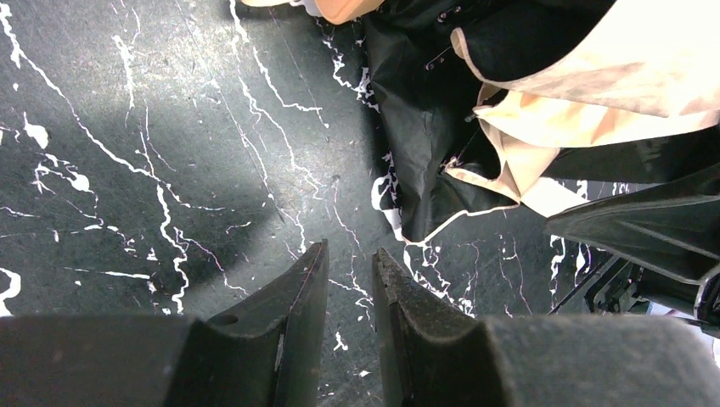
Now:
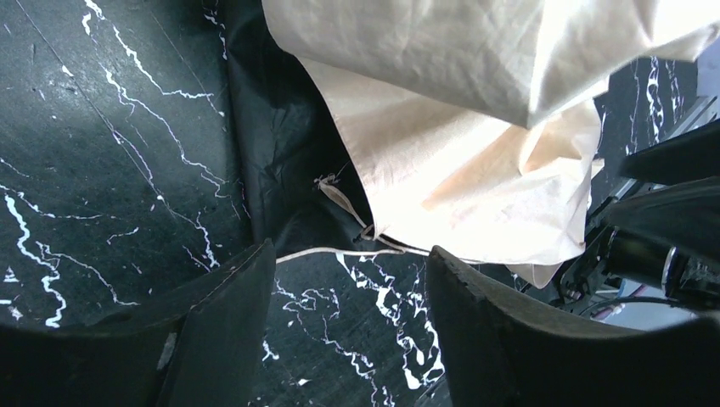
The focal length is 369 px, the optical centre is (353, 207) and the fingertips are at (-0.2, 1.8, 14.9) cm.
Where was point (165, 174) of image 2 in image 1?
[277, 175]
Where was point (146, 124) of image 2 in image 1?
[267, 131]
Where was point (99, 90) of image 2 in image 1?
[236, 100]
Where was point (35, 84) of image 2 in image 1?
[190, 93]
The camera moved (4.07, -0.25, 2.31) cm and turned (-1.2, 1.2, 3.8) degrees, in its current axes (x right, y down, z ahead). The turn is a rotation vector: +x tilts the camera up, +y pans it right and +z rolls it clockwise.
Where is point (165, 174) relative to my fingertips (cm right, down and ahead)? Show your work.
Same point in image 1: (277, 175)
Lens distortion: small
Corrected for the turn = (277, 175) rotated by (1.2, -1.2, -3.8) degrees = (267, 172)
Shift in x = 267 − 165 = 102 px
Pixels from centre = 267 − 353 = -86 px
Depth = (focal length × move right − pixels from centre × move ahead) ÷ shift = (369 × 4.07 − (-86) × 2.31) ÷ 102 = (1501.83 − (-198.66)) ÷ 102 = 1700.49 ÷ 102 = 16.7 cm
Right of the camera = (x − centre x) × depth ÷ focal length = (165 − 353) × 16.7 ÷ 369 = -8.5 cm
Down from the camera = (y − centre y) × depth ÷ focal length = (174 − 207) × 16.7 ÷ 369 = -1.5 cm
Offset = (right, down, depth) − fingertips = (-8.5, -1.5, 16.7) − (-0.2, 1.8, 14.9) = (-8.3, -3.3, 1.8) cm
Between the fingers? no
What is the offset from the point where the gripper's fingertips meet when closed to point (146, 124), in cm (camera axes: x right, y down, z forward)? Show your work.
Same point in image 1: (267, 131)
Lens distortion: small
Corrected for the turn = (267, 131) rotated by (1.2, -1.2, -3.8) degrees = (253, 129)
Shift in x = 253 − 146 = 107 px
Pixels from centre = 253 − 353 = -100 px
Depth = (focal length × move right − pixels from centre × move ahead) ÷ shift = (369 × 4.07 − (-100) × 2.31) ÷ 107 = (1501.83 − (-231)) ÷ 107 = 1732.83 ÷ 107 = 16.2 cm
Right of the camera = (x − centre x) × depth ÷ focal length = (146 − 353) × 16.2 ÷ 369 = -9.1 cm
Down from the camera = (y − centre y) × depth ÷ focal length = (124 − 207) × 16.2 ÷ 369 = -3.6 cm
Offset = (right, down, depth) − fingertips = (-9.1, -3.6, 16.2) − (-0.2, 1.8, 14.9) = (-8.9, -5.4, 1.3) cm
Between the fingers? no
